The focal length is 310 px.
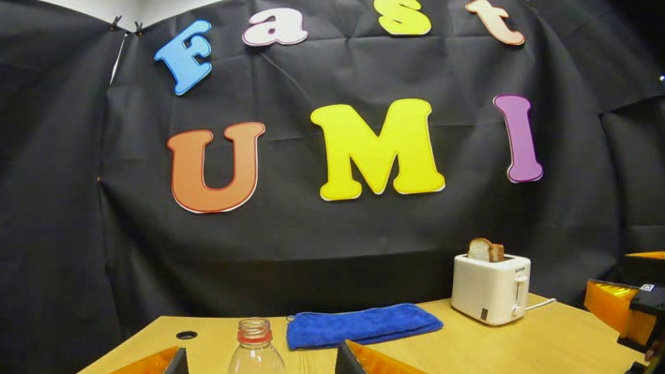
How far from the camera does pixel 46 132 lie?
1.718 ft

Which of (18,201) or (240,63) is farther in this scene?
(240,63)

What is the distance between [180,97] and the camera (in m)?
0.816

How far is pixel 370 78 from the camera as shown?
0.805 m

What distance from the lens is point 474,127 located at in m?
0.772

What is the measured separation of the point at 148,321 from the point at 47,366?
366 mm

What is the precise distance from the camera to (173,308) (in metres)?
0.686

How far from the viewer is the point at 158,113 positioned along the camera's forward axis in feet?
2.593

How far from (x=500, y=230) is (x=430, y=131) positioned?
0.358 metres

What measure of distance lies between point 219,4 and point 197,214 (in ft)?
3.139

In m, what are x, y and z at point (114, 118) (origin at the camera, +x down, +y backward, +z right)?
(-0.282, -0.747, -0.674)

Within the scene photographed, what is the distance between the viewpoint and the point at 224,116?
798mm

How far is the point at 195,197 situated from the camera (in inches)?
28.58

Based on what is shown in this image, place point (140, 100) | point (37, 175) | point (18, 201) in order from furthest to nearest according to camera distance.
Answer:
point (140, 100)
point (37, 175)
point (18, 201)

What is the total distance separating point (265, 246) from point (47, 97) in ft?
2.722

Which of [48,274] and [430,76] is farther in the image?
[430,76]

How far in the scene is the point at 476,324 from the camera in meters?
0.547

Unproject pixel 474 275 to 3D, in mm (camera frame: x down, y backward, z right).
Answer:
(212, -608, 339)

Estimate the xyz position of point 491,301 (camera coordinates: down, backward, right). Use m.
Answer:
(0.253, -0.528, 0.357)

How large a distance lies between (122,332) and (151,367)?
2.699ft

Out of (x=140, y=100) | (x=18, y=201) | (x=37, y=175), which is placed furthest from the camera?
(x=140, y=100)

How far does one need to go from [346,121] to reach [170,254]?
62.5 cm

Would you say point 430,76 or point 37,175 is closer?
point 37,175
